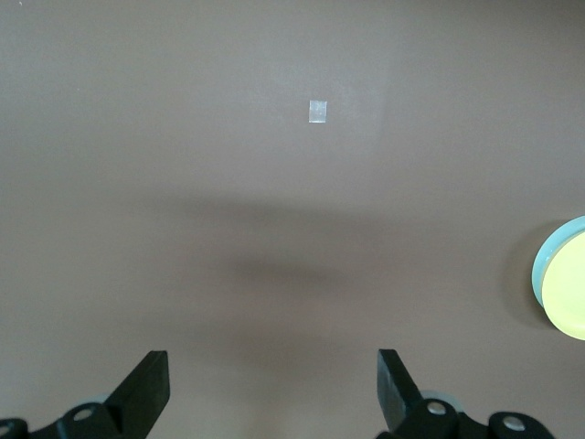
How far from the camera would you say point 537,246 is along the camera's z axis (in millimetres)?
541

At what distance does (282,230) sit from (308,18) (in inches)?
11.71

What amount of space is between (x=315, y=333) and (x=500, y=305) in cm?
30.0

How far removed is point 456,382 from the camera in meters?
0.596

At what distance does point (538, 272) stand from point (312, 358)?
15.02 inches

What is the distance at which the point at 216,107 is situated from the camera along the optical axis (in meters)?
0.503

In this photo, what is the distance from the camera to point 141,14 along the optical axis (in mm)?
477

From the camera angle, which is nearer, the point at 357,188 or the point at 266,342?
the point at 357,188

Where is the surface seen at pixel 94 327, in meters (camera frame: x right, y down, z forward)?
(-0.334, 0.174, 0.585)

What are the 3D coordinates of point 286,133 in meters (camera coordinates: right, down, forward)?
(-0.013, -0.130, 0.509)

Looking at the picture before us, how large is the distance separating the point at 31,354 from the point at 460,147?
30.29 inches

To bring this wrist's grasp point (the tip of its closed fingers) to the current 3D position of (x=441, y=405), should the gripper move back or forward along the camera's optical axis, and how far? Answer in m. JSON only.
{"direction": "back", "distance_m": 0.062}

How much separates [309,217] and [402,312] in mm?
217

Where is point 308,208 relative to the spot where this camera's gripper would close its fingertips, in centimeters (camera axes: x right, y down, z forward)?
(3.0, -8.5, 36.9)

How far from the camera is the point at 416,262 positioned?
54.9cm

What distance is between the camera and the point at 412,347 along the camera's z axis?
58.3 cm

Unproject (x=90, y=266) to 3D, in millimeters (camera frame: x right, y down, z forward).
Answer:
(-326, 69, 561)

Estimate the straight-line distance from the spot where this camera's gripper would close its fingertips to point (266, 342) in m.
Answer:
0.444

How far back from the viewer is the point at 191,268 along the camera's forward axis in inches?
21.98

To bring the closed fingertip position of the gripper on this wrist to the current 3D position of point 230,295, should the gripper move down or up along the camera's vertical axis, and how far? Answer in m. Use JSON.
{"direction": "down", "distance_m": 0.054}

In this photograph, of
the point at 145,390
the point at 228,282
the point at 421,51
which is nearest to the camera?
the point at 145,390

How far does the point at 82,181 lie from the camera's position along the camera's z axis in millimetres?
531

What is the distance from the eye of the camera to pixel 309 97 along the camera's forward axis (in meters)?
0.498

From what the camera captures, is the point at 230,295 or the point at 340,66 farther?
the point at 230,295

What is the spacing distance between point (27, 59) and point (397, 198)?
1.843 feet

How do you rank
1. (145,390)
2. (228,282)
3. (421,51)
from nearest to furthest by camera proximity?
(145,390) < (421,51) < (228,282)

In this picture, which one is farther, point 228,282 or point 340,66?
point 228,282
